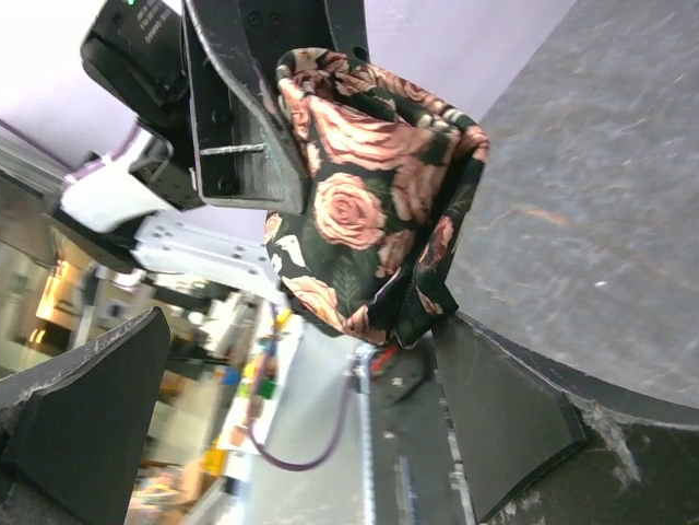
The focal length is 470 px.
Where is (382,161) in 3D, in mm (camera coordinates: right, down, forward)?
(9, -27, 127)

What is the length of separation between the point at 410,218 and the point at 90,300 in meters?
0.781

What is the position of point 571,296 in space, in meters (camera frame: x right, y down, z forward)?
(0.167, 0.026, 0.374)

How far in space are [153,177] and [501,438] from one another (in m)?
0.320

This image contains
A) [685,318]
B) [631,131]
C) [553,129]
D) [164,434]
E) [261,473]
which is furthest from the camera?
[164,434]

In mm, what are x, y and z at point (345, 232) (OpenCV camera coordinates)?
(-1, -9, 138)

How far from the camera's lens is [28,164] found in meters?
0.742

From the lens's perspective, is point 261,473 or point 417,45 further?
point 261,473

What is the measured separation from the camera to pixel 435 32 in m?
0.669

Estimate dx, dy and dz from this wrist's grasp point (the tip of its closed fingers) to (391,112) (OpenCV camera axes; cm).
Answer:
(3.0, -7.0, 2.0)

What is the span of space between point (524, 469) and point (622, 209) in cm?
33.6

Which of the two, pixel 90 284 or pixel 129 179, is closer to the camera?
pixel 129 179

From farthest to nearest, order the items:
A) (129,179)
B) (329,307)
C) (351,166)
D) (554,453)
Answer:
(129,179) > (329,307) > (351,166) > (554,453)

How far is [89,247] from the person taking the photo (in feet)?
1.679

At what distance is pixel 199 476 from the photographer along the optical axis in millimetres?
2730

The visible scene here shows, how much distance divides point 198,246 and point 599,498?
0.493 metres

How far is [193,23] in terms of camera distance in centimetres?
19.0

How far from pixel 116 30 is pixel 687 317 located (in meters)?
0.365

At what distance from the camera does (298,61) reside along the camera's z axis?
17.9 cm

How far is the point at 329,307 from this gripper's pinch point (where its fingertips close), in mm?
10

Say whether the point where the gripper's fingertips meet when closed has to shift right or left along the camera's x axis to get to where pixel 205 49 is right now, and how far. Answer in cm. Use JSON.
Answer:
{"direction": "left", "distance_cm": 4.2}

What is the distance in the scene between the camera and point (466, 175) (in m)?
0.139

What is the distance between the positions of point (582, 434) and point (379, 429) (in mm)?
459

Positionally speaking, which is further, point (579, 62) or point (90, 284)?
point (90, 284)

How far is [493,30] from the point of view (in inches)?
26.32

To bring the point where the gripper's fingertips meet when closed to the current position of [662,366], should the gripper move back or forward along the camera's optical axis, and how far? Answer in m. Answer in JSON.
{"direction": "forward", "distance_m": 0.140}

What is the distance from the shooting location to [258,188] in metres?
0.201
